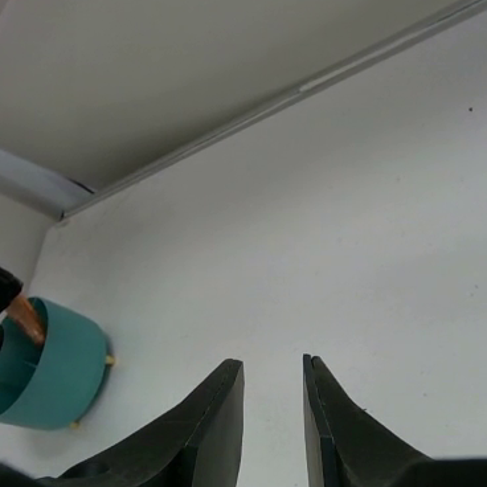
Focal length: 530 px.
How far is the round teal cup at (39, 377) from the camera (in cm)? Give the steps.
Actual span ≈ 13.5 cm
Edge pixels: (17, 425), (71, 312)
Apparent span = √((71 − 17)² + (425 − 312)²) = 125 px
Distance = focal length × actual span / apparent span = 530 × 13.5 / 125 = 57.2 cm
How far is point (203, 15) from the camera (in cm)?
56.0
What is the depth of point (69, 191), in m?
0.971
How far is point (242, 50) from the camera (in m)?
0.609
